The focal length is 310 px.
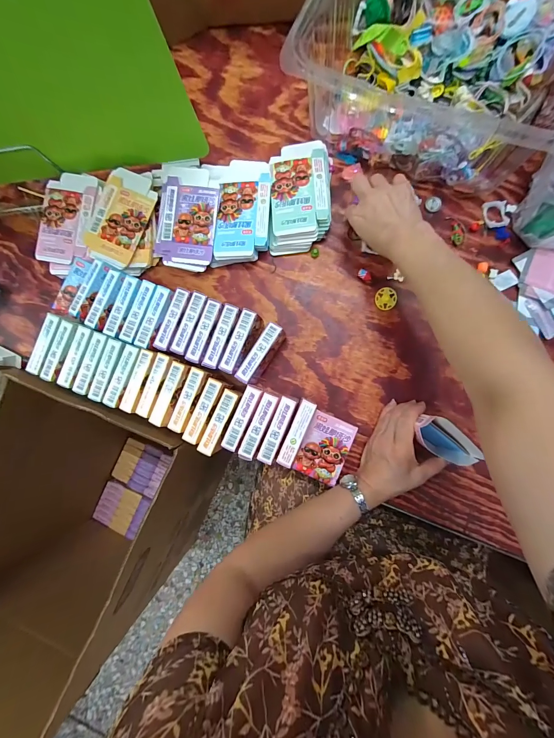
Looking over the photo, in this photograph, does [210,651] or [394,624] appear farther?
[210,651]

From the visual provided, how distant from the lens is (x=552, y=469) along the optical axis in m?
0.21

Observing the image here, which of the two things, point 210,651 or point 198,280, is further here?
point 198,280

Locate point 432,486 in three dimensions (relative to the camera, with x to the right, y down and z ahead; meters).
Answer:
(0.227, 0.171, 0.444)

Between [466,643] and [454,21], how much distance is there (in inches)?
29.51

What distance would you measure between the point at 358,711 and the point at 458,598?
103mm

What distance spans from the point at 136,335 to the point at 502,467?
1.459 feet

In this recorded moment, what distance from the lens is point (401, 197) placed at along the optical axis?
0.38 metres

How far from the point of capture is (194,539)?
108.1 cm

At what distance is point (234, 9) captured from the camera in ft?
1.62

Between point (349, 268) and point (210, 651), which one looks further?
point (349, 268)

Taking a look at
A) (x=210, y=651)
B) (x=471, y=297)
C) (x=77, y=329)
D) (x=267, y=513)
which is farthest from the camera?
(x=267, y=513)

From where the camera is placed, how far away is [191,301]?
43.0 centimetres

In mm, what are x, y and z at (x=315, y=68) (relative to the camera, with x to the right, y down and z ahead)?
(47, -371, 377)

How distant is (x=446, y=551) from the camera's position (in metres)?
0.46

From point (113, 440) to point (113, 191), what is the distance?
0.80 meters

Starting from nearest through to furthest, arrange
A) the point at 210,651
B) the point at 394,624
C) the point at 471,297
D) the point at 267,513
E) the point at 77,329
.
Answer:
1. the point at 394,624
2. the point at 210,651
3. the point at 471,297
4. the point at 77,329
5. the point at 267,513

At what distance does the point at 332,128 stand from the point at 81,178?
1.386 ft

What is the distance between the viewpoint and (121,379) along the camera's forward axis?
1.438 feet

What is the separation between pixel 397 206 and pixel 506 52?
0.32 m

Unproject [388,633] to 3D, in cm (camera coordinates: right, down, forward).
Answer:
(7.6, 18.0, 20.8)

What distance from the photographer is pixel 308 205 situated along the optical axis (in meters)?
0.46

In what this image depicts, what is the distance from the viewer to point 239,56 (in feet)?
1.73
